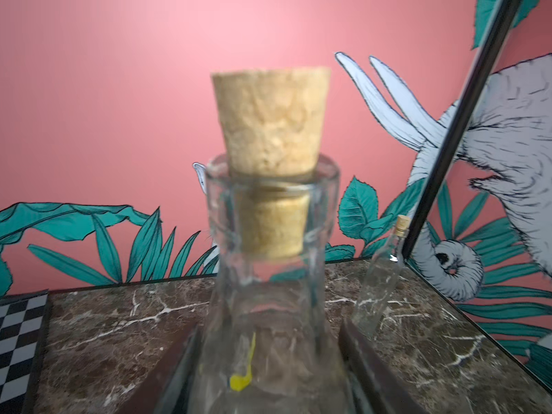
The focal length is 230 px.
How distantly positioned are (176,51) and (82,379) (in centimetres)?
56.9

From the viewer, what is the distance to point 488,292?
0.67 m

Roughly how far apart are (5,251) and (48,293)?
0.416 feet

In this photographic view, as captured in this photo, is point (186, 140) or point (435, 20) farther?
point (435, 20)

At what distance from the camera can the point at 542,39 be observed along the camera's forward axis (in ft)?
1.79

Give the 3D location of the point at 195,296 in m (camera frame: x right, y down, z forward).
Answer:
(-0.196, 0.204, 0.564)

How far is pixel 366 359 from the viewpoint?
0.07 meters

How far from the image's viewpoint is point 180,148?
1.660ft

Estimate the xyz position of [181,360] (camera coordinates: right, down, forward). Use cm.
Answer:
(-2.9, 4.3, 7.0)

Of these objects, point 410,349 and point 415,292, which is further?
point 415,292

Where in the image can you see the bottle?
(266, 293)

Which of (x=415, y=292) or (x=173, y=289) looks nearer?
(x=173, y=289)

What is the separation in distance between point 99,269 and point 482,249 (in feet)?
3.34

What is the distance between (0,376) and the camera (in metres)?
0.34

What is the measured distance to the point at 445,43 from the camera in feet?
1.99

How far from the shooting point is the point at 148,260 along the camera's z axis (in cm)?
59.1

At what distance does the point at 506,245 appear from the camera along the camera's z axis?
2.041 ft

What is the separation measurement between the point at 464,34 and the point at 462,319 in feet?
2.30
